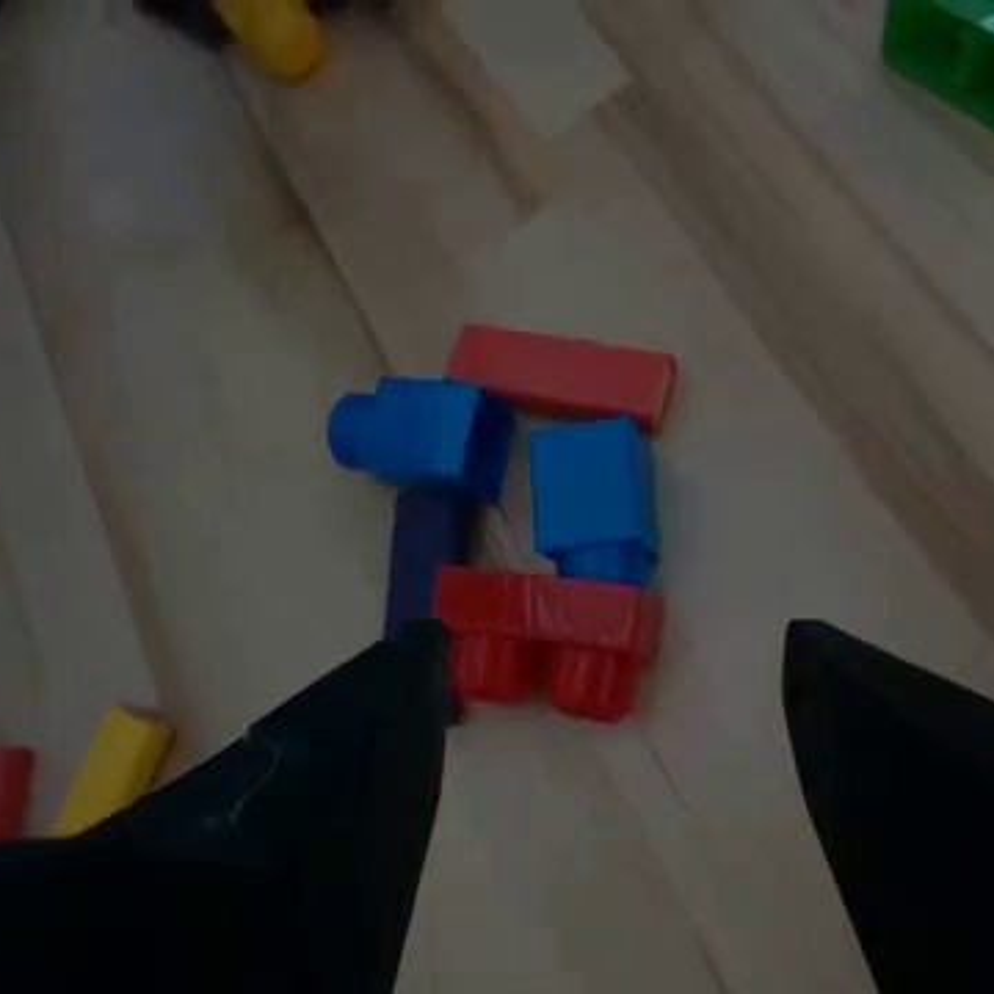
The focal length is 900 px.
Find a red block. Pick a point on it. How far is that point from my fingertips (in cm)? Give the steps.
Where the fingertips would meet: at (625, 656), depth ~ 10.9 cm
Red block: at (570, 376), depth ~ 29.6 cm
Ahead = object depth - fingertip depth = 29.6 - 10.9 = 18.7 cm
Right of the fingertips ~ 0.0 cm
Down from the fingertips ~ -6.0 cm
Straight-line distance = sqrt(ahead**2 + right**2 + down**2) = sqrt(18.7**2 + 0.0**2 + (-6.0)**2) = 19.6 cm
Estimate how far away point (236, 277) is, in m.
0.377
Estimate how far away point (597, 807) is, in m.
0.271
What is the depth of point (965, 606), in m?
0.252
